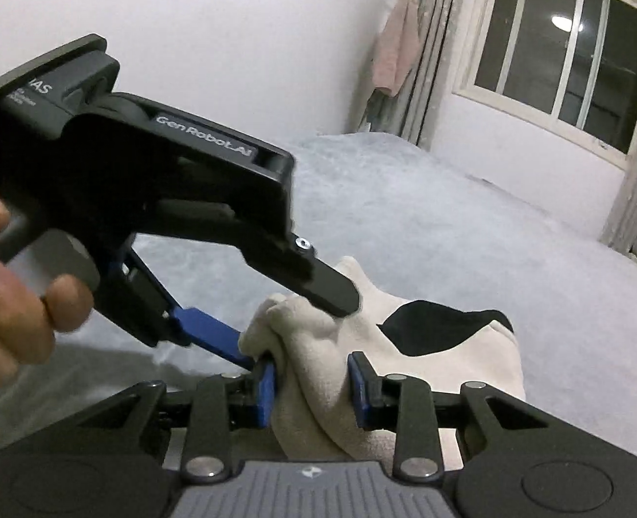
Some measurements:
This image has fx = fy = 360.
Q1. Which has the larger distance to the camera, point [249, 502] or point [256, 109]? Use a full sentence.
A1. Between point [249, 502] and point [256, 109], the more distant from the lens is point [256, 109].

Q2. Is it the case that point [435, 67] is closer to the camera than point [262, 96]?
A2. nope

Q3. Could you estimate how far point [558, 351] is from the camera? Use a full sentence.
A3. The scene depth at point [558, 351] is 38 cm.

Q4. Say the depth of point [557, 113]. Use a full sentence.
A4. Relative to the camera, point [557, 113] sits at a depth of 203 cm.

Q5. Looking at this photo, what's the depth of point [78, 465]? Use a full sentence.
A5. The camera sees point [78, 465] at a depth of 5 cm.

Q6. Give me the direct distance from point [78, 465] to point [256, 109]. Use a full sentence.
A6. As the crow flies, point [78, 465] to point [256, 109] is 188 cm.

